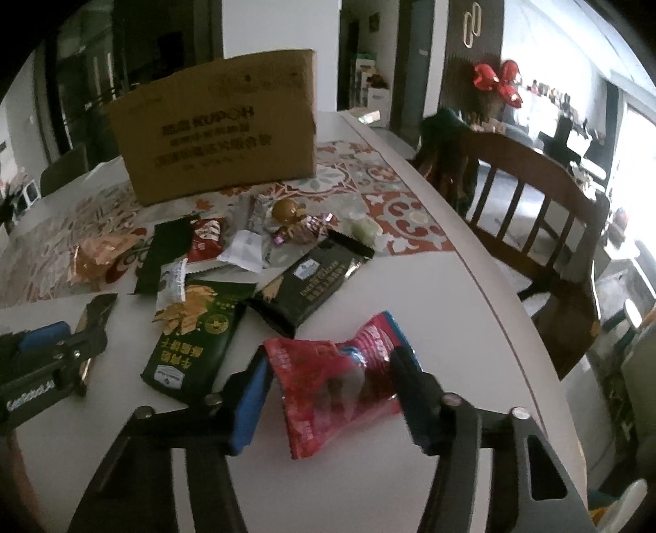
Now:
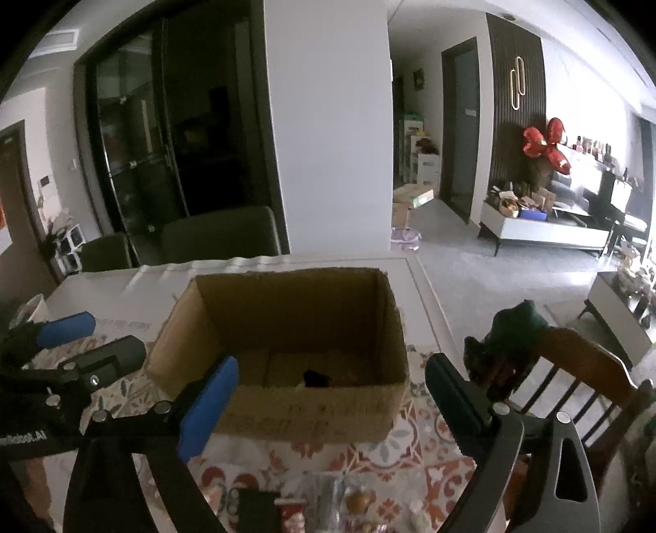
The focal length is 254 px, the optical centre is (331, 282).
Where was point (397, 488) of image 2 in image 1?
[332, 205]
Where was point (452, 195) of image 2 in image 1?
[402, 126]
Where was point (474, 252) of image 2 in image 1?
hidden
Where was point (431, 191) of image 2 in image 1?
[377, 112]
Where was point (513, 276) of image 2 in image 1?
hidden
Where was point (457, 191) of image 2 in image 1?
[406, 123]
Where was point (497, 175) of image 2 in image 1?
[446, 104]
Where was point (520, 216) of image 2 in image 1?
hidden
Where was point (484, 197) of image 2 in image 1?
hidden
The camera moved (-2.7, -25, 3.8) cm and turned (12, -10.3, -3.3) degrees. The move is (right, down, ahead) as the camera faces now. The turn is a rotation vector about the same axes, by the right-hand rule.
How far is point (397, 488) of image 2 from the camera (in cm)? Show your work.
Match in image 1: (332, 205)
Lens distortion: too large to triangulate
Depth by eye ≈ 20.4 cm
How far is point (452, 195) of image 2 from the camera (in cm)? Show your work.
Match in image 1: (402, 126)
Lens distortion: too large to triangulate
Depth by eye ≈ 292.0 cm
